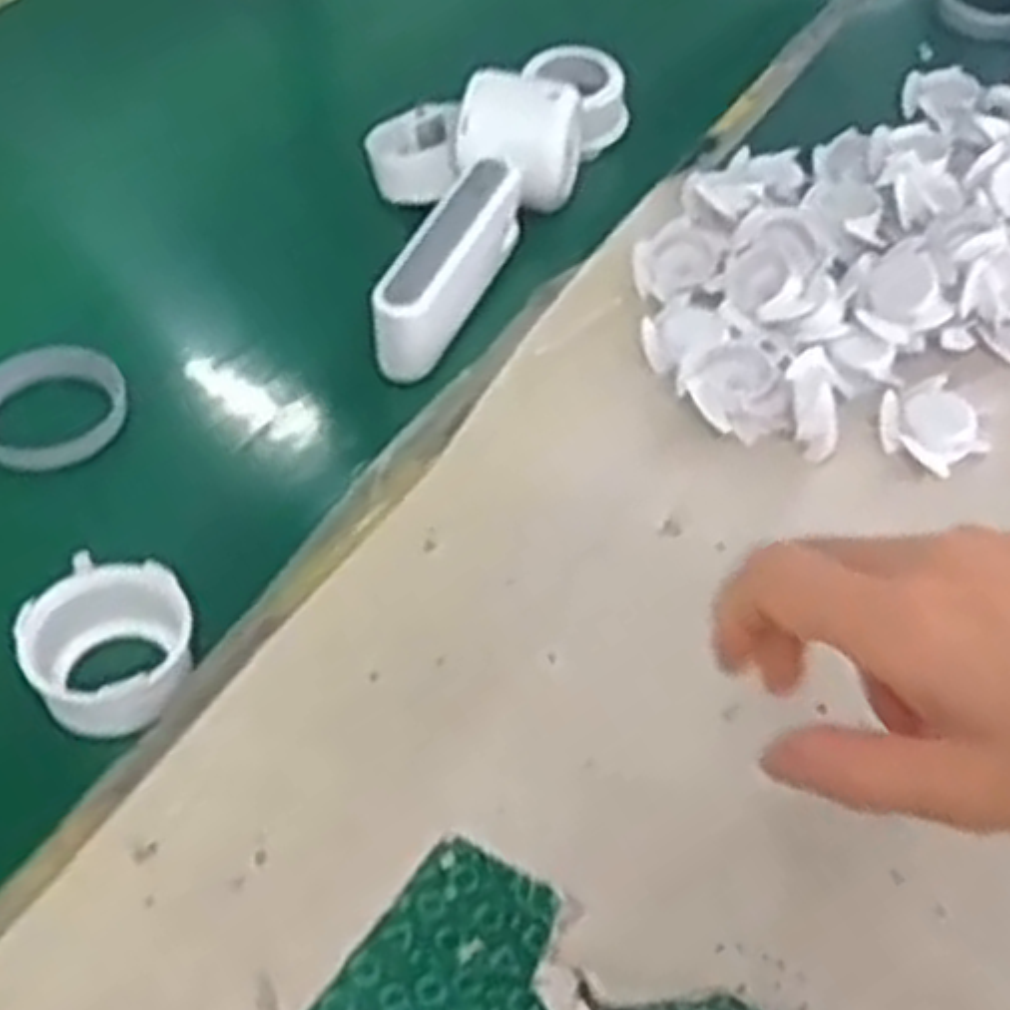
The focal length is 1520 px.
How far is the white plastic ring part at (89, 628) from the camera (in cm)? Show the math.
Edges: (88, 553), (89, 739)
Actual span: about 6.1 cm
Apparent span = sqrt((89 - 88)^2 + (739 - 553)^2) = 186 px
Distance from the camera = focal length * actual span / apparent span = 1520 * 6.1 / 186 = 49.8 cm
